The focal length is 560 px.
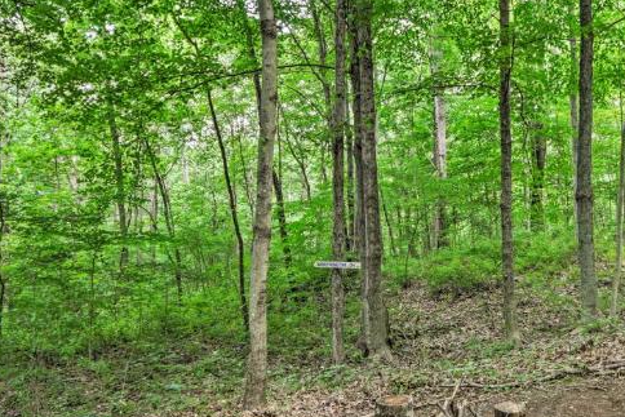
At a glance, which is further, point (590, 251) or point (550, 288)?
point (550, 288)

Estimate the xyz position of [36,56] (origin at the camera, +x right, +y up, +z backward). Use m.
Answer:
(-3.91, 2.14, -9.81)

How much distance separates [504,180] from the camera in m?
9.88

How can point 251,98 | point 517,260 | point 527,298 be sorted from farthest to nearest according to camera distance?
1. point 251,98
2. point 517,260
3. point 527,298

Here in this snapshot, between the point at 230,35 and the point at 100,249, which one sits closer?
the point at 100,249

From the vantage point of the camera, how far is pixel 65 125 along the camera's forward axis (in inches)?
608

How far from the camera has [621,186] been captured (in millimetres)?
9588

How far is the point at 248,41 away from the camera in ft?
41.7

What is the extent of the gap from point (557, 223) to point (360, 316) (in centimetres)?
781

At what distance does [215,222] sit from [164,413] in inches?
376

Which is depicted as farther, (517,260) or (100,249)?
(517,260)

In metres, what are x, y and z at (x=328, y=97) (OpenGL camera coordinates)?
(0.54, 2.66, -14.69)

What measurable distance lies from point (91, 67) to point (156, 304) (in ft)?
22.2

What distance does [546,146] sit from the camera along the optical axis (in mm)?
18544

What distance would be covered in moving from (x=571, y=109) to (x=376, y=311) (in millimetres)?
9040

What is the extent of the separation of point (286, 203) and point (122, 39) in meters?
5.70

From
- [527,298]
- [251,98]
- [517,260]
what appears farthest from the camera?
[251,98]

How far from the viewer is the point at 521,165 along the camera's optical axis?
14.2m

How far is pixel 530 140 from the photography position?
1580 centimetres

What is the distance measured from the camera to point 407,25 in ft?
40.5

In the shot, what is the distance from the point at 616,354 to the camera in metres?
7.68

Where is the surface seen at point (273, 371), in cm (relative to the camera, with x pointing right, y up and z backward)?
(-72, -319, -1097)

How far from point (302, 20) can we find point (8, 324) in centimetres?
931
